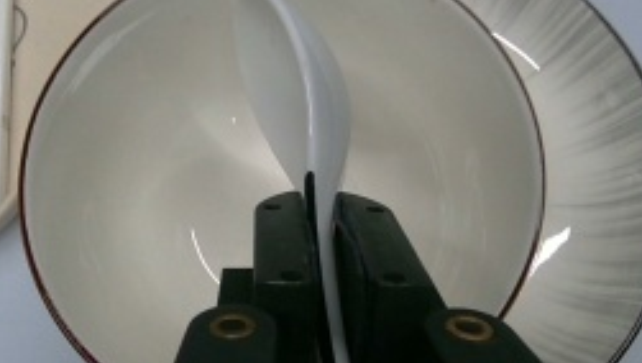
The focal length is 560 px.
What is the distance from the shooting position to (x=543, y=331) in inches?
6.54

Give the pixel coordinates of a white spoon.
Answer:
(292, 77)

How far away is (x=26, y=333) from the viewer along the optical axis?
0.577 feet

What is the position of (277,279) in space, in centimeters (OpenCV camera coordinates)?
(-0.6, 1.4, 7.9)

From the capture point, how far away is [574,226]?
18.1 centimetres

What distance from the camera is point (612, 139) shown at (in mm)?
181

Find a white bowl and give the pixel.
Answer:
(152, 169)

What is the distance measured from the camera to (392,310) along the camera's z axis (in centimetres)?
7.8

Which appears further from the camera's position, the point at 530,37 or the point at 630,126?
the point at 530,37

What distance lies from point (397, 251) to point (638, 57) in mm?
182

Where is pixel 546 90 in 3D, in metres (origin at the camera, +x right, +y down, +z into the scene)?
(0.075, -0.030, 0.197)

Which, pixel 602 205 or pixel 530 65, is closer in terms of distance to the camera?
pixel 602 205

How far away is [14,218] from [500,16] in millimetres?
186

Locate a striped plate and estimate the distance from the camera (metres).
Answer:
[612,169], 0.179 metres

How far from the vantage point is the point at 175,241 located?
0.567ft

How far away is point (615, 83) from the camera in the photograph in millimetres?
183

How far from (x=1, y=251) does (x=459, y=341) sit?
17.4 centimetres

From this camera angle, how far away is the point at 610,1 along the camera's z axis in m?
0.232

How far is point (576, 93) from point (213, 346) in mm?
165

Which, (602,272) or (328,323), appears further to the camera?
(602,272)
